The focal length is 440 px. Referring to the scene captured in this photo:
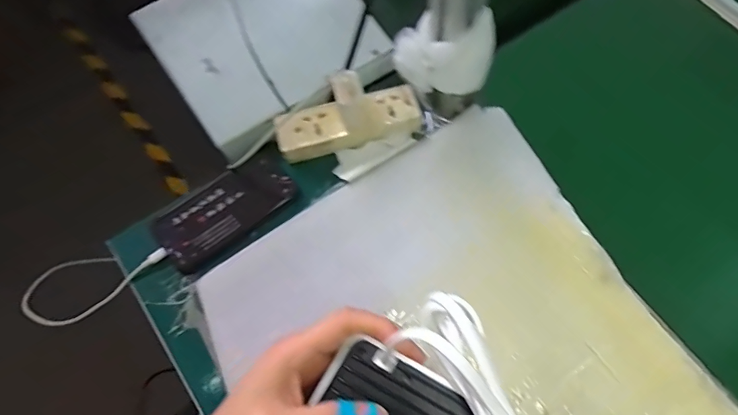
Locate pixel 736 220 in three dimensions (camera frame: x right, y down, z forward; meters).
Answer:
(0.589, 0.020, 0.648)

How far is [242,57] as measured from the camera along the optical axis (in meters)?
0.60

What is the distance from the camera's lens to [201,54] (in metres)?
0.59

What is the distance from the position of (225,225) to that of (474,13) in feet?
1.14

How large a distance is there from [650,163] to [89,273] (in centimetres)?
87.5

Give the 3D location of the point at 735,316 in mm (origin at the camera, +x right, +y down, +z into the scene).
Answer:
(546, 162, 595)

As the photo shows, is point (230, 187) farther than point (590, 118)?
No

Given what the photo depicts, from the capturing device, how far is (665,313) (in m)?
0.66

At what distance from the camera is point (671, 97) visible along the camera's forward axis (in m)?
0.69

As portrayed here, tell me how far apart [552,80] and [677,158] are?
0.25 m

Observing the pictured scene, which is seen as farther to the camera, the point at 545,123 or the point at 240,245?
the point at 545,123

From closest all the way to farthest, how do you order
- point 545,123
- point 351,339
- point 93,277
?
point 351,339, point 93,277, point 545,123

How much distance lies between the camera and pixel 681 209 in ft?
2.26

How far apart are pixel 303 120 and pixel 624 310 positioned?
16.45 inches

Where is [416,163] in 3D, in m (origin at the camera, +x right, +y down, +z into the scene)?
(0.058, -0.052, 0.534)

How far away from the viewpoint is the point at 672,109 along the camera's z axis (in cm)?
68.9

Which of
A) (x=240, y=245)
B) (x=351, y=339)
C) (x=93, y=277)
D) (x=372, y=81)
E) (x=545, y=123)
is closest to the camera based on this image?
(x=351, y=339)

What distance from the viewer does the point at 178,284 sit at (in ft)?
1.67

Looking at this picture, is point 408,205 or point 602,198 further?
point 602,198

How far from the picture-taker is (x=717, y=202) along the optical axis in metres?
0.67

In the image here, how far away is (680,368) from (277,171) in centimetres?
48.5

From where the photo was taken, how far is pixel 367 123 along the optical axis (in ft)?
1.74
